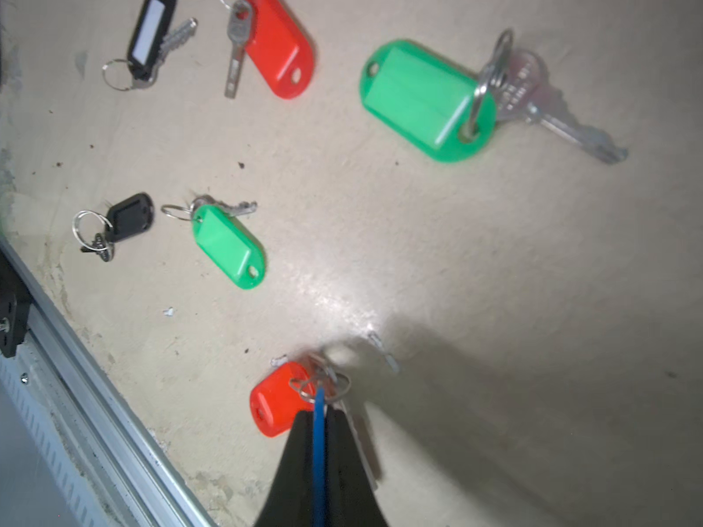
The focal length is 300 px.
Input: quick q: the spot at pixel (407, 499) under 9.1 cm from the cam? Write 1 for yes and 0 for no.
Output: 0
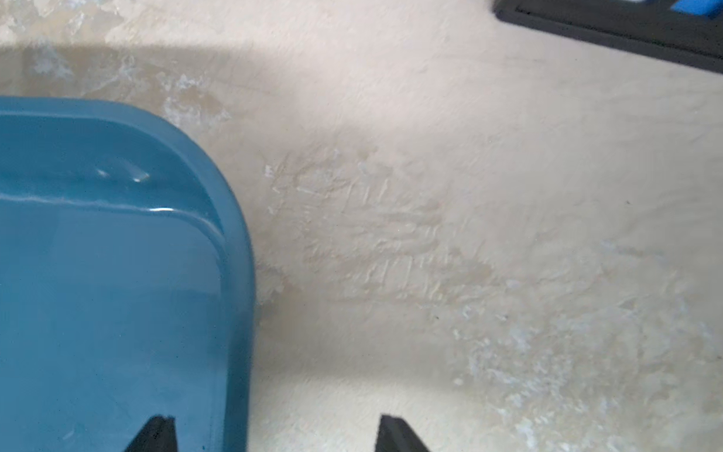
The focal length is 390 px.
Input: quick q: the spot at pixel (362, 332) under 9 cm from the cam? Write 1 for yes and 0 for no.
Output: 0
